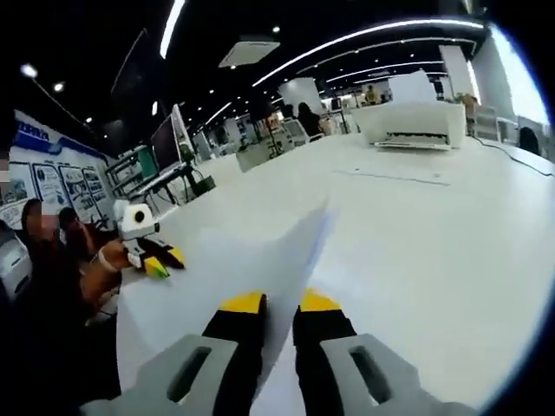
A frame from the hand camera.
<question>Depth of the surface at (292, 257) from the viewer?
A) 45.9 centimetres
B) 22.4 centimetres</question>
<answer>B)</answer>
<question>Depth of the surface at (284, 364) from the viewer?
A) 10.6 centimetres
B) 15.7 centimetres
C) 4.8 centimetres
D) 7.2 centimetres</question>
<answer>A)</answer>
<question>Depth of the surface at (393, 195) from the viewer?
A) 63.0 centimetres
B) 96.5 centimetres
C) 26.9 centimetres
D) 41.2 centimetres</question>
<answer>C)</answer>
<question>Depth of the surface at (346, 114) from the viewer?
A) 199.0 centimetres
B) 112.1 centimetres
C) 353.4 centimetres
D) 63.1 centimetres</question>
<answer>C)</answer>
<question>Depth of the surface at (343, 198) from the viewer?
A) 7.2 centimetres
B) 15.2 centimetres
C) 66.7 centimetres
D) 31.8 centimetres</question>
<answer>D)</answer>
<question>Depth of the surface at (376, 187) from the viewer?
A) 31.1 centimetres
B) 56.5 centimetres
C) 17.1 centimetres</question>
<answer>A)</answer>
